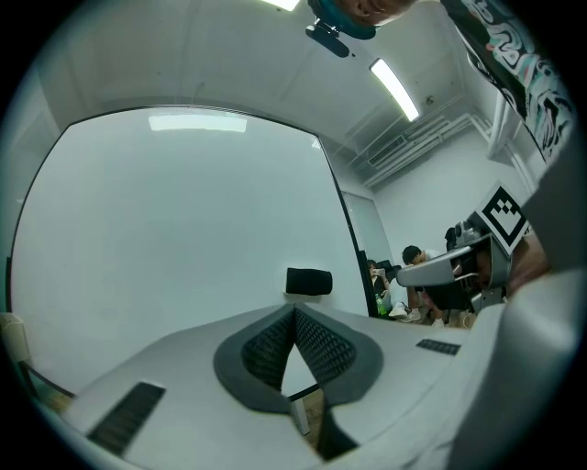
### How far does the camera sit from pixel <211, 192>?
10.8 in

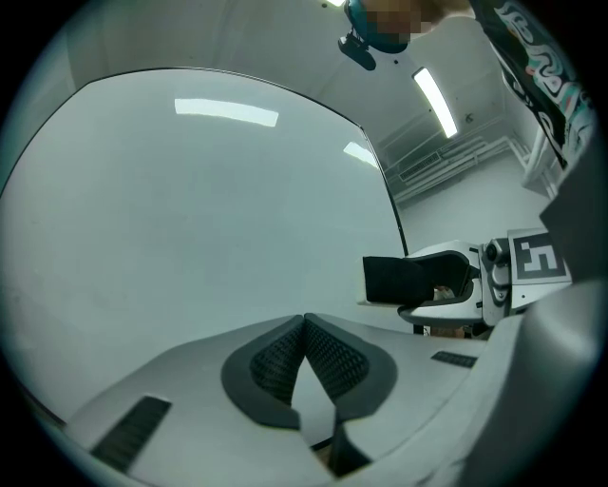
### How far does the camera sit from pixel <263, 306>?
5.9 in

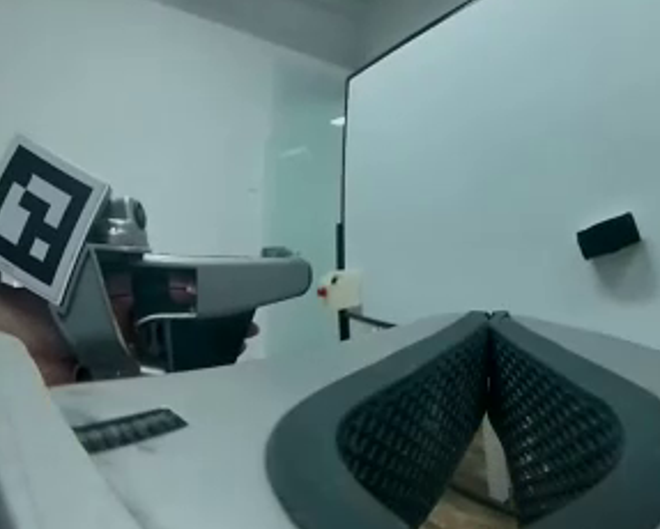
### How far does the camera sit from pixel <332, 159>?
97.0 in

